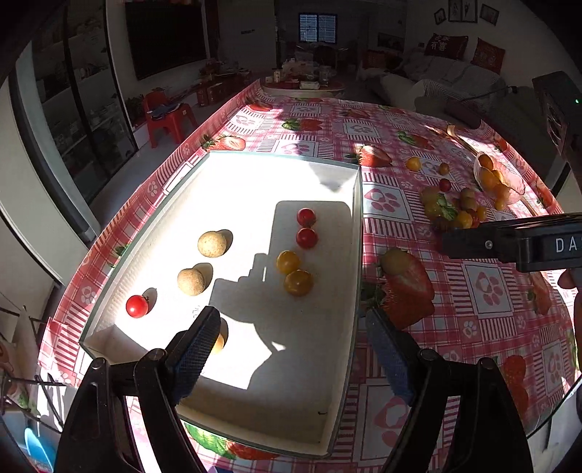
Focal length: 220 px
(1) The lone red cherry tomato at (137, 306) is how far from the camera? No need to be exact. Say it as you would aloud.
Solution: Fifteen centimetres.
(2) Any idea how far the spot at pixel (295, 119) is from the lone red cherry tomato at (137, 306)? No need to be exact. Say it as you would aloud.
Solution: Forty-seven centimetres.
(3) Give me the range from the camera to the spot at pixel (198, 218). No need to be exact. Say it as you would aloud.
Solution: Twenty-four centimetres.
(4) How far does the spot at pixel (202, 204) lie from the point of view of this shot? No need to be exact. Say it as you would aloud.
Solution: Twenty-five centimetres.
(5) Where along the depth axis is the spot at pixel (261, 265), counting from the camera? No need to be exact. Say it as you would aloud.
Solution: Twenty centimetres.
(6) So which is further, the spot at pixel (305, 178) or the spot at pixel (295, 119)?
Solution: The spot at pixel (295, 119).
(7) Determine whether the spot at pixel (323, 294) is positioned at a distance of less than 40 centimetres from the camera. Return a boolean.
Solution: True
